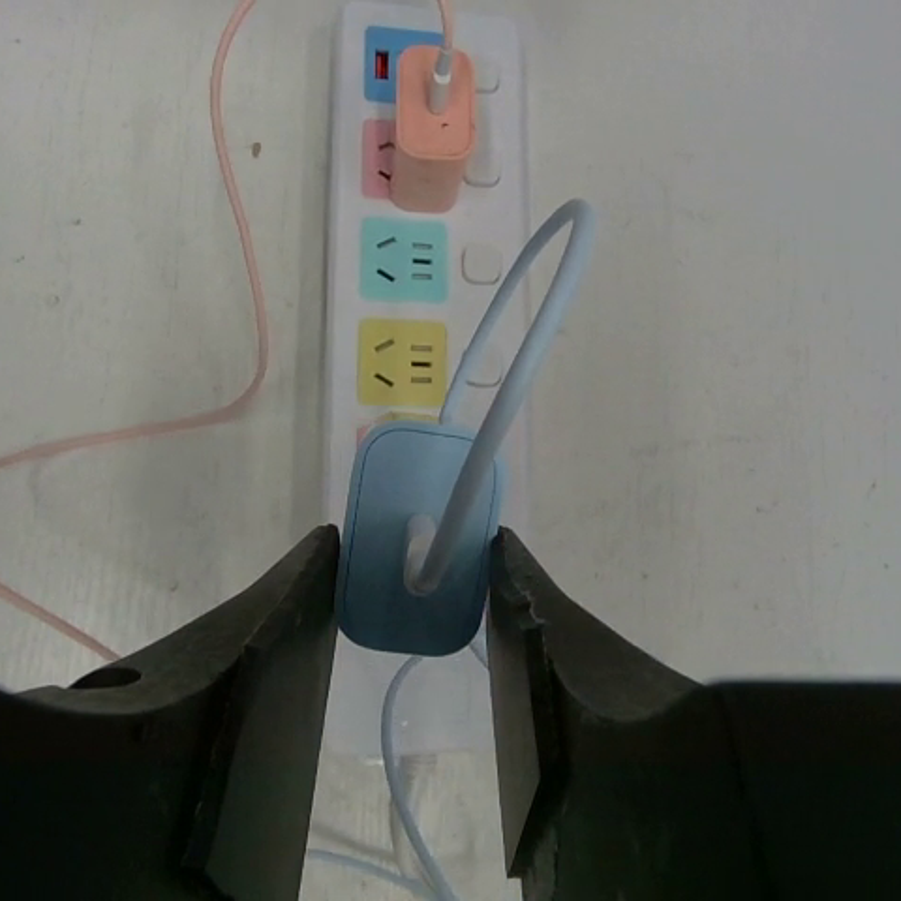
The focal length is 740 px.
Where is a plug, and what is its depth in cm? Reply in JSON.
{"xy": [434, 141], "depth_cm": 25.2}
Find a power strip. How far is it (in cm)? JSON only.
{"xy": [413, 276], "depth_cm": 28.7}
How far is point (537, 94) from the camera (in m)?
0.340
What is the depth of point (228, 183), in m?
0.311
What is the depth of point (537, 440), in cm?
31.7
